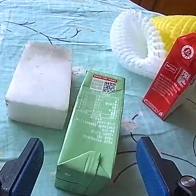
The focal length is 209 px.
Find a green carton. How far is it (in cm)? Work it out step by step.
Position in the image: (93, 134)
Opposite edges: (67, 128), (118, 139)
Apparent size = sqrt((118 - 67)^2 + (139 - 128)^2) = 52 px
True size ≈ 3.2 cm
Distance from the camera = focal length * true size / apparent size = 209 * 3.2 / 52 = 12.9 cm
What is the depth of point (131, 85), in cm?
23.1
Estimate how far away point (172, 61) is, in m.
0.17
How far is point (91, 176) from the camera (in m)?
0.11
